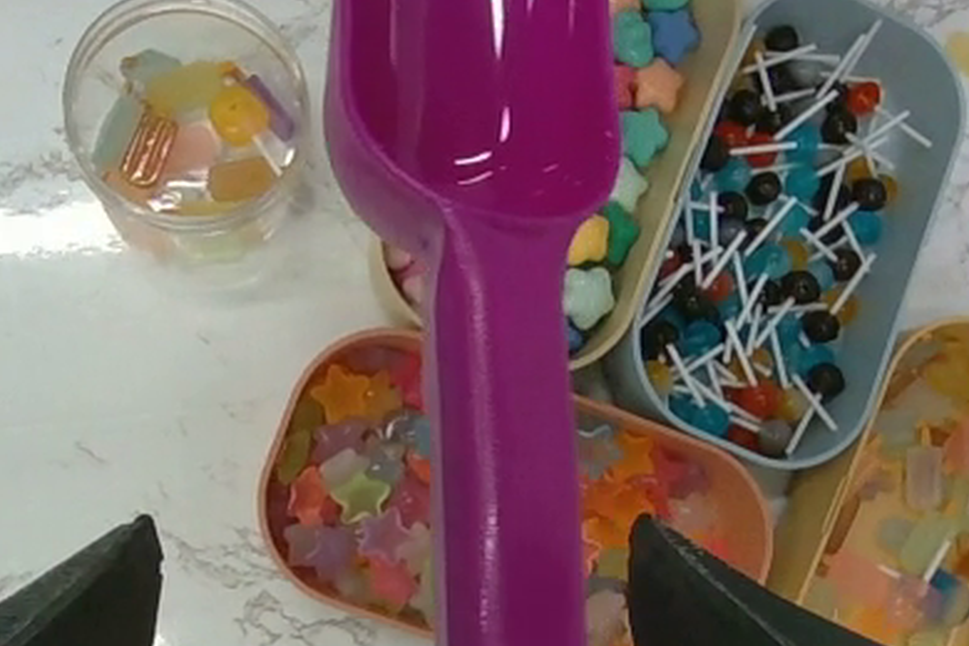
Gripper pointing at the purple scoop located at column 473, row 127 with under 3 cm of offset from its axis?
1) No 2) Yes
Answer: 2) Yes
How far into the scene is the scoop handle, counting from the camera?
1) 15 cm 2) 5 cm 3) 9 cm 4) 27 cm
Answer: 1) 15 cm
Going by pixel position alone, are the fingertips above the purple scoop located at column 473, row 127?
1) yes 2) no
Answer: 2) no
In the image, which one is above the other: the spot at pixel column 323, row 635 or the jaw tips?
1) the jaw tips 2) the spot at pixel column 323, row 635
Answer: 1) the jaw tips
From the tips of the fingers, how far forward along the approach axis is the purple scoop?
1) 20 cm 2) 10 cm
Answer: 2) 10 cm
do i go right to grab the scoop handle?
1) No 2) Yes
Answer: 2) Yes
